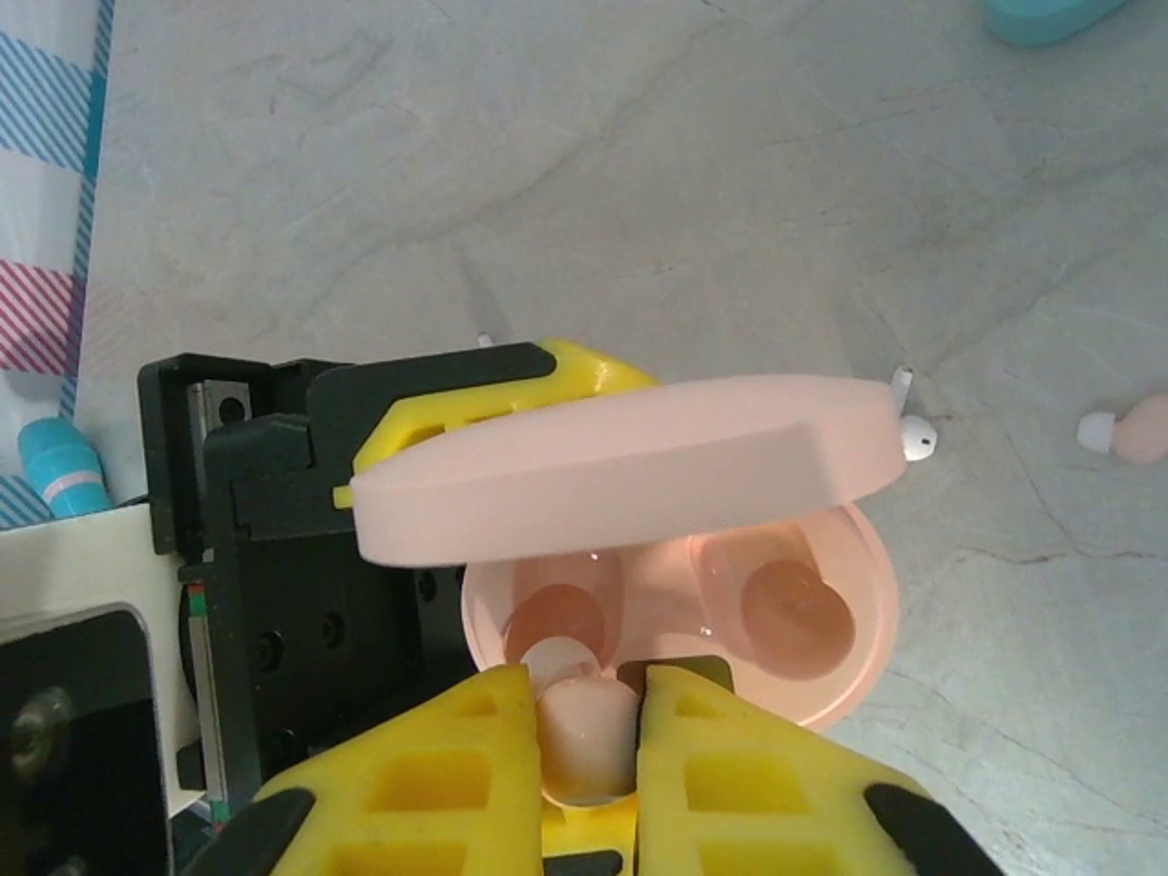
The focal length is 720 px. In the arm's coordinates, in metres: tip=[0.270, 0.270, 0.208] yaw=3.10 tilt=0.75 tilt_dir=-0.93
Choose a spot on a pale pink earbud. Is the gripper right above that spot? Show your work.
Pale pink earbud: at (584, 721)
Where the gripper would land: (859, 582)
Gap right in the image ≈ 0.005 m, after correcting for the viewing angle (in raw pixels, the point is left of the landing spot)
Gap up in the image ≈ 0.001 m
Image right, in the arm's axes = (cos(yaw), sin(yaw)) = (cos(3.10), sin(3.10)) = (-0.999, 0.042)
Image up, in the arm's axes = (-sin(yaw), cos(yaw)) = (-0.042, -0.999)
Move = gap right × image right + gap up × image up = 0.005 × (-0.999, 0.042) + 0.001 × (-0.042, -0.999) = (-0.005, -0.001) m
Target = tip + move = (0.270, 0.270) + (-0.005, -0.001) = (0.265, 0.269) m
Length of the move = √((-0.005)² + (-0.001)²) = 0.005 m
Lined up (within 0.02 m)? 0.005 < 0.02, so yes
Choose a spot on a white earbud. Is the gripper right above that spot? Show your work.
White earbud: at (918, 435)
Where the gripper would land: (859, 582)
Gap right in the image ≈ 0.023 m
Gap up in the image ≈ 0.051 m
Image right, in the arm's axes = (cos(yaw), sin(yaw)) = (cos(3.10), sin(3.10)) = (-0.999, 0.042)
Image up, in the arm's axes = (-sin(yaw), cos(yaw)) = (-0.042, -0.999)
Move = gap right × image right + gap up × image up = 0.023 × (-0.999, 0.042) + 0.051 × (-0.042, -0.999) = (-0.025, -0.050) m
Target = tip + move = (0.270, 0.270) + (-0.025, -0.050) = (0.245, 0.220) m
Length of the move = √((-0.025)² + (-0.050)²) = 0.056 m
Lined up (within 0.02 m)? 0.056 ≥ 0.02, so no
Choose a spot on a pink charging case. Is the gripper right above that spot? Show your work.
Pink charging case: at (803, 621)
Where the gripper would land: (859, 582)
Gap right in the image ≈ 0.024 m, after correcting for the viewing angle (in raw pixels, the point is left of the landing spot)
Gap up in the image ≈ 0.011 m, after correcting for the viewing angle (in raw pixels, the point is below the landing spot)
Image right, in the arm's axes = (cos(yaw), sin(yaw)) = (cos(3.10), sin(3.10)) = (-0.999, 0.042)
Image up, in the arm's axes = (-sin(yaw), cos(yaw)) = (-0.042, -0.999)
Move = gap right × image right + gap up × image up = 0.024 × (-0.999, 0.042) + 0.011 × (-0.042, -0.999) = (-0.024, -0.010) m
Target = tip + move = (0.270, 0.270) + (-0.024, -0.010) = (0.246, 0.260) m
Length of the move = √((-0.024)² + (-0.010)²) = 0.026 m
Lined up (within 0.02 m)? 0.026 ≥ 0.02, so no
